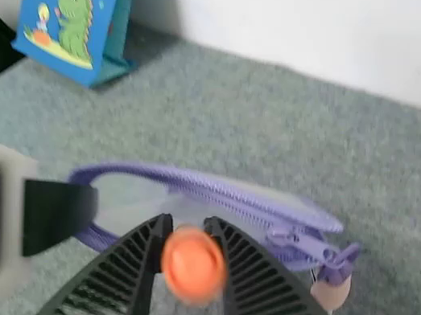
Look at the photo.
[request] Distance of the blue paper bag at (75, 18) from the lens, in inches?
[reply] 19.5 in.
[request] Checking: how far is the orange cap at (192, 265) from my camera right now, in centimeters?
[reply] 10.3 cm.
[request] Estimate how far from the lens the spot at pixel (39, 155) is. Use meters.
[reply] 0.435 m.
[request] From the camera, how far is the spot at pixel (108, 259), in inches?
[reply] 3.8 in.
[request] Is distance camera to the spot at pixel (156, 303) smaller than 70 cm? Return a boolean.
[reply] True
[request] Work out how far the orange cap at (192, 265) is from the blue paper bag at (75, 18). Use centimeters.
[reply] 48.4 cm.
